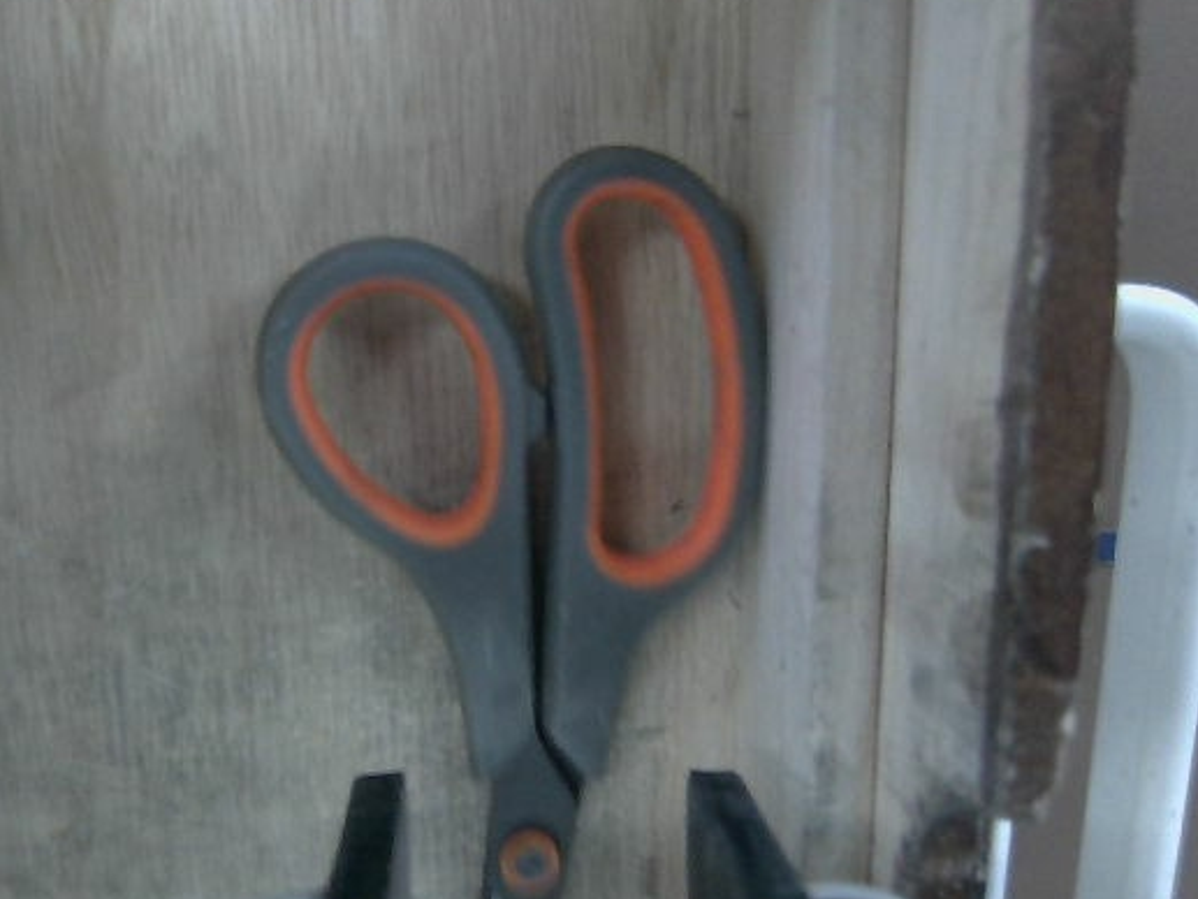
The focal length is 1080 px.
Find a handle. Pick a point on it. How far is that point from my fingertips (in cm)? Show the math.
Where the fingertips would meet: pixel (546, 838), depth ≈ 16.0 cm
Handle: pixel (608, 591), depth ≈ 18.2 cm
Ahead = object depth − fingertip depth = 18.2 − 16.0 = 2.2 cm
Right of the fingertips ≈ 1.2 cm
Down from the fingertips ≈ -3.4 cm
Straight-line distance = √(ahead² + right² + down²) = √(2.2² + 1.2² + (-3.4)²) = 4.2 cm
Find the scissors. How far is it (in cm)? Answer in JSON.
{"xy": [541, 677], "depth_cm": 18.5}
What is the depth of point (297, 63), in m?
0.167
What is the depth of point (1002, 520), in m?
0.121
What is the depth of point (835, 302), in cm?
15.2
